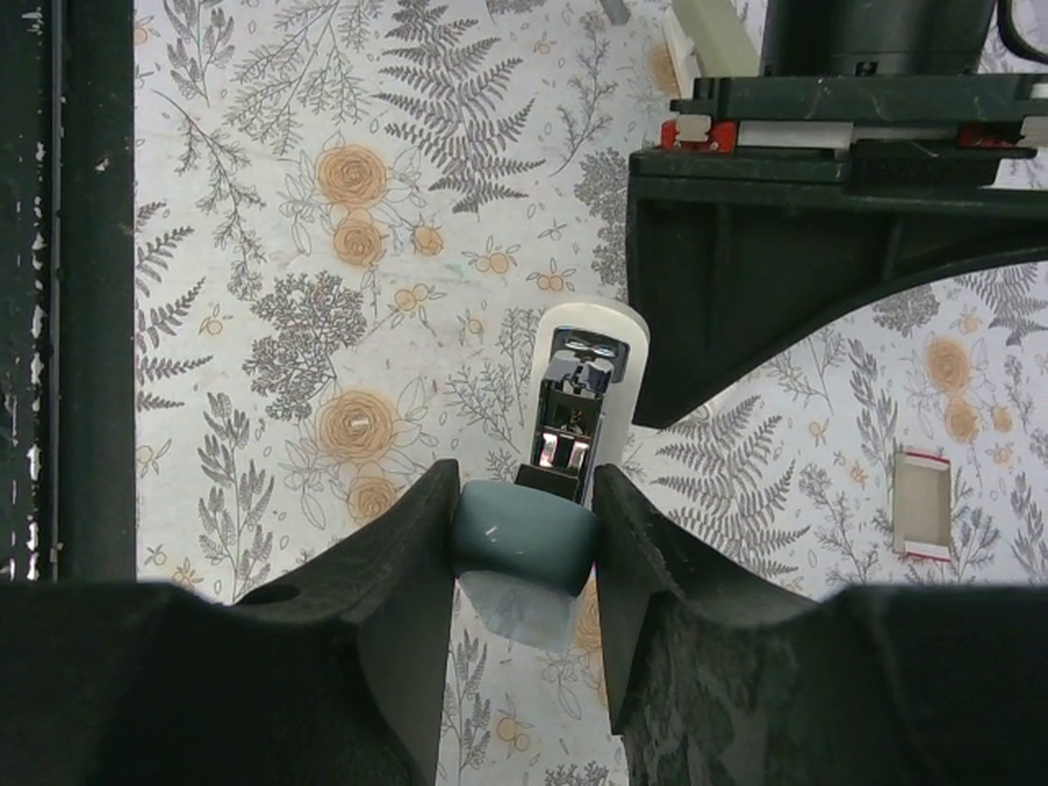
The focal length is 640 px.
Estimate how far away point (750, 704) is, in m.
0.052
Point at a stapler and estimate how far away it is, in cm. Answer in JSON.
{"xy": [528, 537], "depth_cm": 11.8}
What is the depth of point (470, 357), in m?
0.371
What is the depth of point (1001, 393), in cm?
46.7
